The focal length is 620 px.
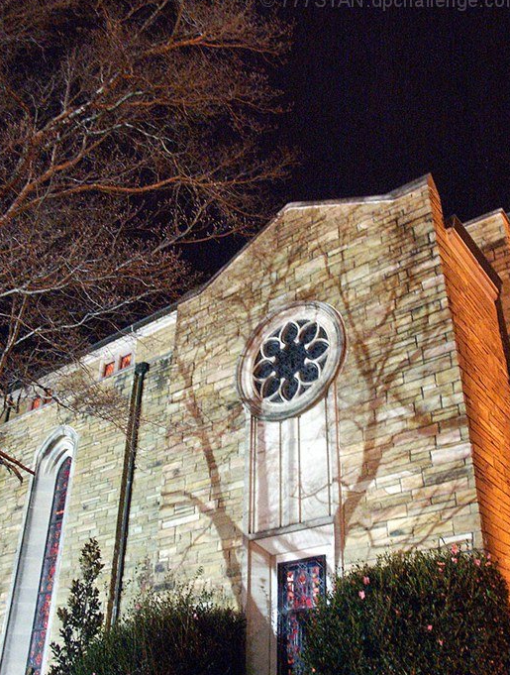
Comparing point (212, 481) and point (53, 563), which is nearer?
point (212, 481)

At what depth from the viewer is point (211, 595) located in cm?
891

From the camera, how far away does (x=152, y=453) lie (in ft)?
41.1

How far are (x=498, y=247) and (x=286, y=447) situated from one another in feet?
17.7

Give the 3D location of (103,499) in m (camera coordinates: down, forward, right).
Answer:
(3.36, 12.98, -3.15)

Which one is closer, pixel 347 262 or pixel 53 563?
pixel 347 262

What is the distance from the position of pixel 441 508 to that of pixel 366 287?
3.71m

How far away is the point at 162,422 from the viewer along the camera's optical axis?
12.4 m

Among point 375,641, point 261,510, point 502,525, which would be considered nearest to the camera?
point 375,641

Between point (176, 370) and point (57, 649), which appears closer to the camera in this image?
point (57, 649)

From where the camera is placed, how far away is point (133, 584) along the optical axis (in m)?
11.0

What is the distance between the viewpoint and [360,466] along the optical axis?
8328 millimetres

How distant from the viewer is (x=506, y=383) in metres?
9.57

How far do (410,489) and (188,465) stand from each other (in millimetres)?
4180

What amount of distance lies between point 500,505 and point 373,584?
222 cm

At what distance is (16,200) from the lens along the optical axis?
8.38 m

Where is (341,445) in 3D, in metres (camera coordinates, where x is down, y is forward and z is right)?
(1.51, 8.69, 1.21)

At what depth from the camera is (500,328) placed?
34.1 feet

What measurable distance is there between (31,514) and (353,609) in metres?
10.6

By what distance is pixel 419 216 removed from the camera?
9.67 m

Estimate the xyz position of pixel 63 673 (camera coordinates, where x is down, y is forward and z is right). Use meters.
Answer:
(5.01, 9.29, -2.85)

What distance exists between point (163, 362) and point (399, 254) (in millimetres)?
6175

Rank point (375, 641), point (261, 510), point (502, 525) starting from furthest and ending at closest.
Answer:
point (261, 510) → point (502, 525) → point (375, 641)
